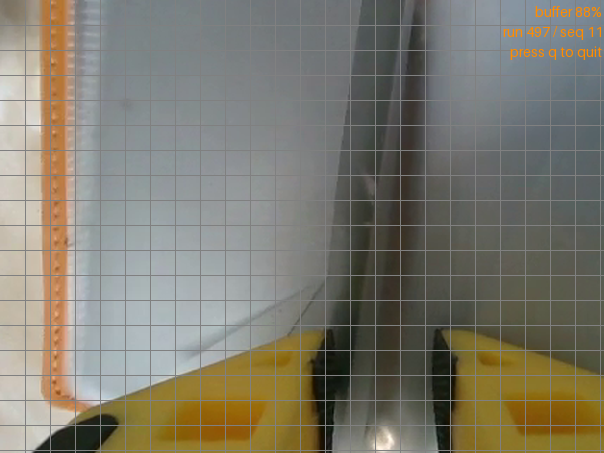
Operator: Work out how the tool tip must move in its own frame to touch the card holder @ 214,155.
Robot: 2.9 cm to the left, 3.0 cm up and 1.6 cm forward, gripper frame.
